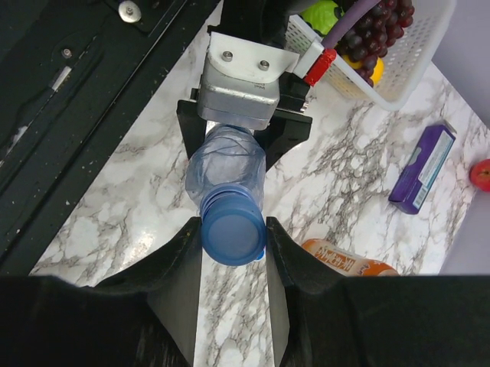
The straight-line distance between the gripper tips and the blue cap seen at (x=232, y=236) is 10 millimeters.
